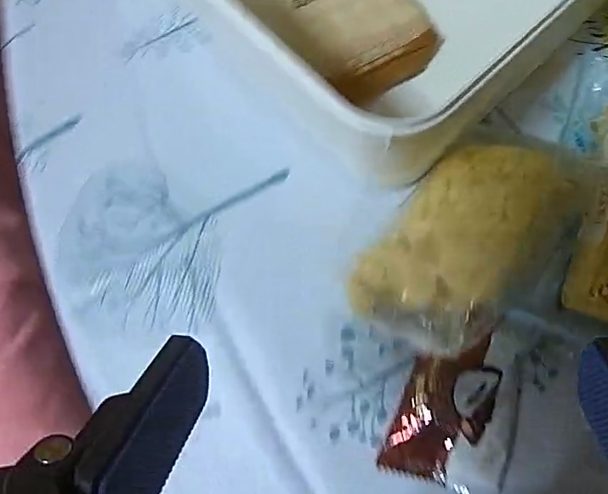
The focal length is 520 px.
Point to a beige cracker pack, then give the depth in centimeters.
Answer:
(338, 1), 24.6 centimeters

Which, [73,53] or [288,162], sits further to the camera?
[73,53]

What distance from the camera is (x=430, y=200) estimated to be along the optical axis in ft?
0.69

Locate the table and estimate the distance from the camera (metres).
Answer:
(152, 156), 0.259 metres

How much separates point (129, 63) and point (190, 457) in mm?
209

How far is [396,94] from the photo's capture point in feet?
0.81

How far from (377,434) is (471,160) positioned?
0.13m

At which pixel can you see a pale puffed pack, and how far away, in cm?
[466,231], 19.2 cm

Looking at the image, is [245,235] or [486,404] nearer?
[486,404]

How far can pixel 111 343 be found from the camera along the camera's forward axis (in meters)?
0.24

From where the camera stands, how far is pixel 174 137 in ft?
0.85

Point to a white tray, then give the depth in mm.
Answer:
(390, 128), 154 mm

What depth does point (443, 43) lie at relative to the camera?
0.25m

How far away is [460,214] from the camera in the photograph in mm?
197

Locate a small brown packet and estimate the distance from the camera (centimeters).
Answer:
[441, 417], 20.8 centimeters

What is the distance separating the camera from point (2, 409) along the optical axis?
375 millimetres

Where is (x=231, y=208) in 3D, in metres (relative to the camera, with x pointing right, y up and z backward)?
(-0.034, 0.018, -0.247)

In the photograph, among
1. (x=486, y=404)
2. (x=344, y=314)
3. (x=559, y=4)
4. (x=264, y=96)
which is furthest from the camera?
(x=264, y=96)

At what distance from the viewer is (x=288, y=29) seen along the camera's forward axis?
254 mm

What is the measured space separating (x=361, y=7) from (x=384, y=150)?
110 mm

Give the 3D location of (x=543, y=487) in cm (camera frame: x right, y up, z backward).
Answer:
(10.4, -11.2, -20.2)

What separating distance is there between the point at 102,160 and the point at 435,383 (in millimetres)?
198
